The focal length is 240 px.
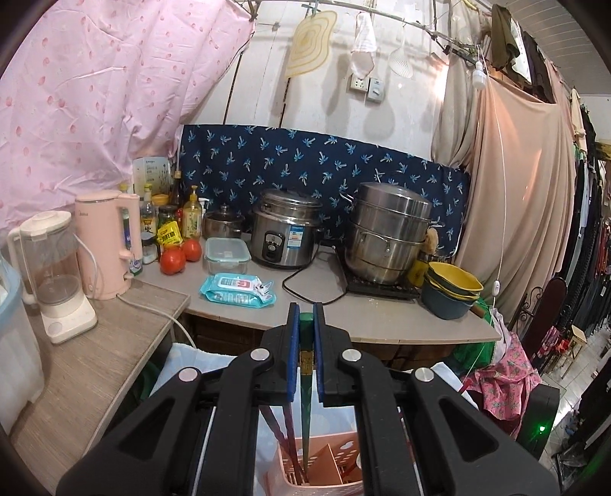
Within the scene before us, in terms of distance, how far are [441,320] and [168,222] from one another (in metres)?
1.063

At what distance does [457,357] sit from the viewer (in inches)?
31.10

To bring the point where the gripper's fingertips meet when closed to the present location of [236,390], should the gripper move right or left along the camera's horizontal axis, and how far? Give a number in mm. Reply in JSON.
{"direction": "left", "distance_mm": 20}

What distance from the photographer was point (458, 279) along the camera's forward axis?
2.574 ft

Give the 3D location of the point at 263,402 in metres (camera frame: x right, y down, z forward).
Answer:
(-0.014, 0.051, 0.064)

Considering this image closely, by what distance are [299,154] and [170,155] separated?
63.1cm

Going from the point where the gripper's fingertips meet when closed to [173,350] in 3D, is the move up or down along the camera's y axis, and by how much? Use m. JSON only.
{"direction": "down", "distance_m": 0.186}

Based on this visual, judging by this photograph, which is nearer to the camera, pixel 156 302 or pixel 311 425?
pixel 311 425

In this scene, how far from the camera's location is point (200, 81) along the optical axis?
786 millimetres

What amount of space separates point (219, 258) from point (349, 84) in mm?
1017

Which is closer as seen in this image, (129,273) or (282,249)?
(129,273)

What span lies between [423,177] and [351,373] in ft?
3.779

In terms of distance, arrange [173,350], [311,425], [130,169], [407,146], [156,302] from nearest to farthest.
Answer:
1. [311,425]
2. [173,350]
3. [156,302]
4. [130,169]
5. [407,146]

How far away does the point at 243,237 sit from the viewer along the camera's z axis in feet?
3.366

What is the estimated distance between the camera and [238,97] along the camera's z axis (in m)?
0.968

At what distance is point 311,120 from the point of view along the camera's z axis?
1024 millimetres

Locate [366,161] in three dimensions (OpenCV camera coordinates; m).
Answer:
(0.271, -0.384, 0.979)

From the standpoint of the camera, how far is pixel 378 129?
40.91 inches

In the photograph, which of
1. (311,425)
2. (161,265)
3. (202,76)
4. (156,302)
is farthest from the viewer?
(202,76)

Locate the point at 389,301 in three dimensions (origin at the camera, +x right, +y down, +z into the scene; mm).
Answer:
(292, 188, 777)

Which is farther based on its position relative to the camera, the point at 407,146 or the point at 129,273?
the point at 407,146

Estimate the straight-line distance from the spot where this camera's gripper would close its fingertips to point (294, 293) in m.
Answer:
0.576

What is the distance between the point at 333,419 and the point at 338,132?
1129mm

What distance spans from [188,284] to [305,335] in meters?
0.619

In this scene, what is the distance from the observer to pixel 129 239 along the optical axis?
0.445 metres

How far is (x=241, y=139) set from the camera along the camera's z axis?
37.28 inches

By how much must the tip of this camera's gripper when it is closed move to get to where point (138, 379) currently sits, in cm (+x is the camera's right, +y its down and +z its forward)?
(-32.0, 21.8, 17.8)
